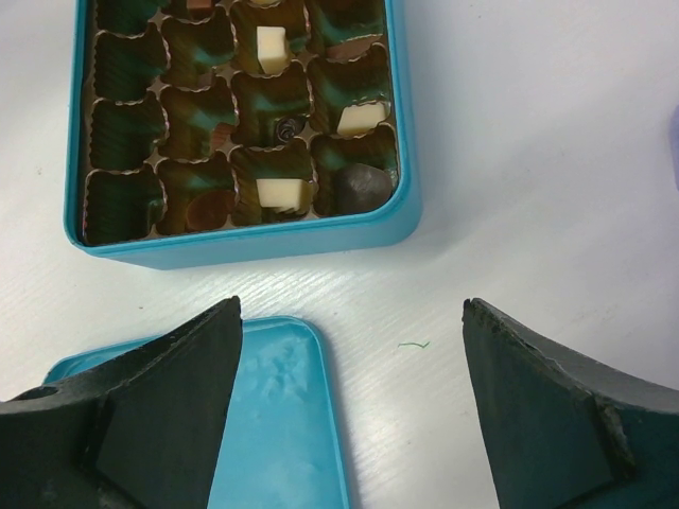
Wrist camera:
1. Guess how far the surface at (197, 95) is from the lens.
25.9 cm.
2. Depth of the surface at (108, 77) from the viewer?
27.0 cm.
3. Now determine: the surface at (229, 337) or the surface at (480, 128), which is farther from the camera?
The surface at (480, 128).
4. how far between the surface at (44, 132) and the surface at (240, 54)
18.0 cm.
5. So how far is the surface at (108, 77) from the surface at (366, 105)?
15.3 cm.
